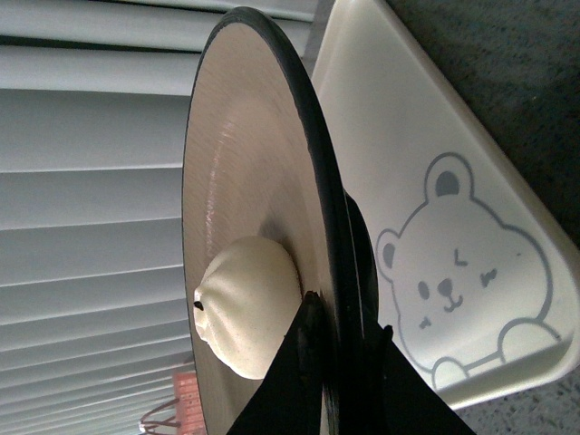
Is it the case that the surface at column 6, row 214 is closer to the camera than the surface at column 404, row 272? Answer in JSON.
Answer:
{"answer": false}
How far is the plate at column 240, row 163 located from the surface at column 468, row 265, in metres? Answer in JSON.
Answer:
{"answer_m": 0.122}
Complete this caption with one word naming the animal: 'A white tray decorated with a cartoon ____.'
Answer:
Bear
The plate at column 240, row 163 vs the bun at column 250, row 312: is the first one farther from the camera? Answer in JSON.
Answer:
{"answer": true}
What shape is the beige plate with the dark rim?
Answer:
The plate is round.
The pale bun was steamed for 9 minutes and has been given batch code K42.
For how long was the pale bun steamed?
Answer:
9 minutes
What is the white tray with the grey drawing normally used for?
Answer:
It is normally used for holding or carrying food and other small items.
